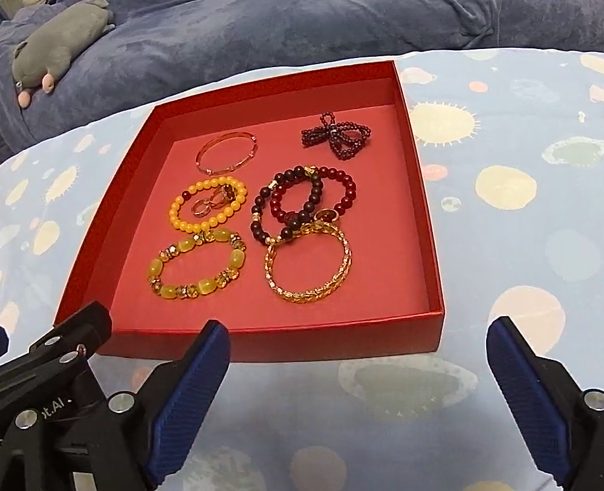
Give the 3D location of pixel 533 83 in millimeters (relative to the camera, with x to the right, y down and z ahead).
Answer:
(237, -169, 309)

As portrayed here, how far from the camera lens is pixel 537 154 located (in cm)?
25.3

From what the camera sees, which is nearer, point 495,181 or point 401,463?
point 401,463

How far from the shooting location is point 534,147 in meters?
0.258

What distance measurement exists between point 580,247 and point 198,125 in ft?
1.175

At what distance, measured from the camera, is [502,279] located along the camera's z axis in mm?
204

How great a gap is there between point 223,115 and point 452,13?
64.2 cm

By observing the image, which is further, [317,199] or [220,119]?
[220,119]

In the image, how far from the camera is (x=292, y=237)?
25.7cm

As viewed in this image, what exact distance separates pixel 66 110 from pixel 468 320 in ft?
3.711

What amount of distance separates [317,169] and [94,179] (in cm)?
27.9

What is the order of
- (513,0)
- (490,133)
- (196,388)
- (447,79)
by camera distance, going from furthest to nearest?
(513,0), (447,79), (490,133), (196,388)

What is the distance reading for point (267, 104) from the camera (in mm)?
340

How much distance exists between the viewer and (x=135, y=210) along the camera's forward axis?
1.029 ft

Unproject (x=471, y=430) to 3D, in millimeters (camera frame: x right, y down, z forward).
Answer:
(83, 97, 161)

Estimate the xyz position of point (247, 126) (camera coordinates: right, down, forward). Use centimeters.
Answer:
(-5.7, -11.8, 36.1)

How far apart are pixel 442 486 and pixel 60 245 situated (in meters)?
0.391

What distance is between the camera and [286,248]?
10.22 inches

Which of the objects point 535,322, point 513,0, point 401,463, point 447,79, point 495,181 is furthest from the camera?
point 513,0

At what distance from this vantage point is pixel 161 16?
98.7 centimetres

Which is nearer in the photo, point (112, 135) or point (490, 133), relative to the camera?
point (490, 133)

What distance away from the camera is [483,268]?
8.37 inches

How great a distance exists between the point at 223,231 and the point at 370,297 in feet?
0.397
